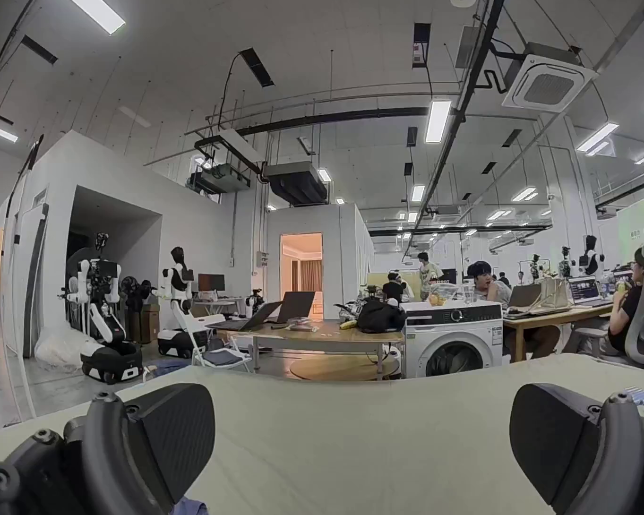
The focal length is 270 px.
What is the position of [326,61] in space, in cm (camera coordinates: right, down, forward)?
(-3.0, -373.5, 428.0)

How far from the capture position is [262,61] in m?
4.26

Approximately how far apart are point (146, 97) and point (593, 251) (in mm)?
9315

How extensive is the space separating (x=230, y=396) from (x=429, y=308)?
112.2 centimetres

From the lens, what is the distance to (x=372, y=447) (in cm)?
55.1

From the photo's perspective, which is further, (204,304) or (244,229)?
(244,229)

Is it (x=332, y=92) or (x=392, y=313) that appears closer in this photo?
(x=392, y=313)

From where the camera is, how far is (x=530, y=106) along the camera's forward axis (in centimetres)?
245.0

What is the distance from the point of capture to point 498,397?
2.266ft

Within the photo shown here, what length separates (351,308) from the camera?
170.7cm

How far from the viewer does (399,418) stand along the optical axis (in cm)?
69.7

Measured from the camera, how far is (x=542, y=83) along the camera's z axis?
1998 mm

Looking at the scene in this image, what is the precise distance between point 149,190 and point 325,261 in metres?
4.21

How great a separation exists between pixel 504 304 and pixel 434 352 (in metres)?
0.81

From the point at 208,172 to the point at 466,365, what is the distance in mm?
5929

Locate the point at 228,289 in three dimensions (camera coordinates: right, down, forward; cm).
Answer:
(-222.7, 75.9, 615.9)

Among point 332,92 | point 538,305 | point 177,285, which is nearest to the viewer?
point 538,305

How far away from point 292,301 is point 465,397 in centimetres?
117.0

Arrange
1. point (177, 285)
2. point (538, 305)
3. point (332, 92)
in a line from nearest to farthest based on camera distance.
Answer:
point (538, 305)
point (177, 285)
point (332, 92)

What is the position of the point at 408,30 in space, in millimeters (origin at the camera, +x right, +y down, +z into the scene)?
(1336, -3927, 3357)

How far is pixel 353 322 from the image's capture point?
154.5 centimetres

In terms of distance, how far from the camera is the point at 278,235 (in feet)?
22.12
